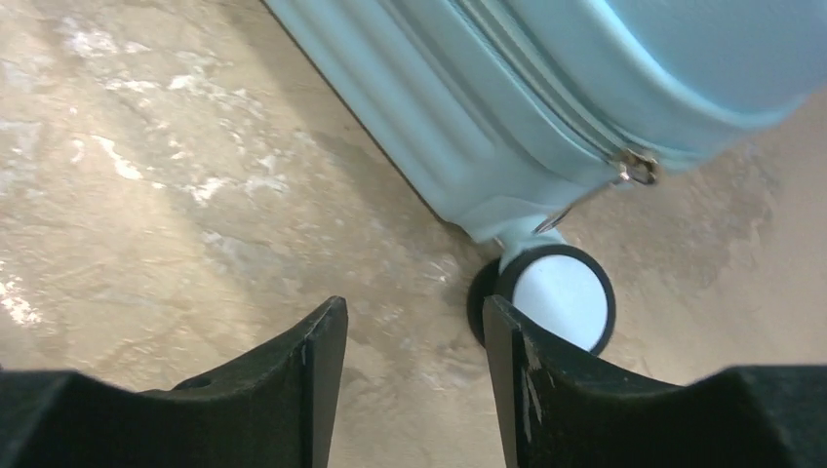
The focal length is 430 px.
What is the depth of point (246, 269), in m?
0.19
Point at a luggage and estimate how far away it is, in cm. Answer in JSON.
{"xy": [530, 102], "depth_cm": 12.2}
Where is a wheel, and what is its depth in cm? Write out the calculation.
Pixel: (555, 285)
Edge pixels: (469, 289), (615, 302)
Size in the image = √((615 - 469)² + (302 - 289)²) = 147 px
Physical size ≈ 7.0 cm
Depth = focal length · physical size / size in the image = 430 · 7.0 / 147 = 20.5 cm
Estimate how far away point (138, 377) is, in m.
0.17
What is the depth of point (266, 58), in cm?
21.9
